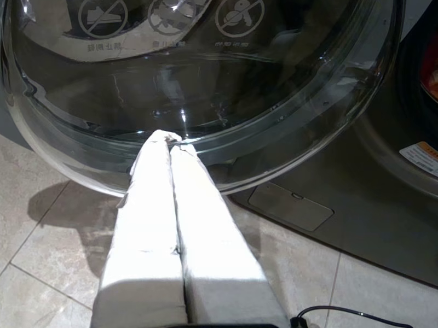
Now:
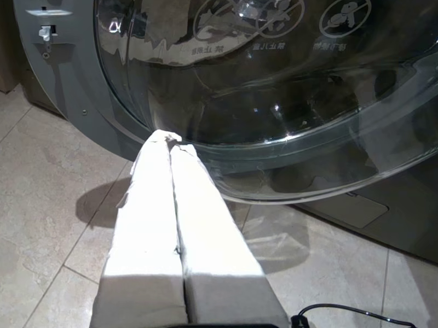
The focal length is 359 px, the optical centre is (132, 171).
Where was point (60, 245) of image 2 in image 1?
[8, 242]
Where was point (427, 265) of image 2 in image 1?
[378, 270]
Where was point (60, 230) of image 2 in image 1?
[10, 228]
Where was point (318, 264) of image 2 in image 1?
[267, 267]
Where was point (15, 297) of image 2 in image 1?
out of view
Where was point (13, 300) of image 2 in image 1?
out of view
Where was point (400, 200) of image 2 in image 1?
[344, 203]
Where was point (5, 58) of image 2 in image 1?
out of view
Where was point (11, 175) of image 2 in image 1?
out of view
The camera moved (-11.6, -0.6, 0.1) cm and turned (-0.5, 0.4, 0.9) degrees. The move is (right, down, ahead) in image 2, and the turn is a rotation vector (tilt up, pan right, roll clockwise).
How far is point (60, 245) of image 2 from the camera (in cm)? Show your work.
Same point in image 1: (8, 242)
Lens distortion: small
With the camera's turn undone = (8, 242) rotated by (0.5, -0.4, -0.9) degrees = (7, 241)
Parallax in x = 7 - 60 = -53 px
Pixels from centre = 7 - 132 = -125 px
Depth = (focal length * move right - pixels from centre * move ahead) / parallax = (359 * (-11.6) - (-125) * 0.1) / (-53) = (-4164.4 - (-12.5)) / (-53) = -4151.9 / (-53) = 78.3 cm
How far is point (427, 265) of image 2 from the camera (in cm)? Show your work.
Same point in image 1: (378, 270)
Lens distortion: too large to triangulate
Depth by eye ~ 78.8 cm
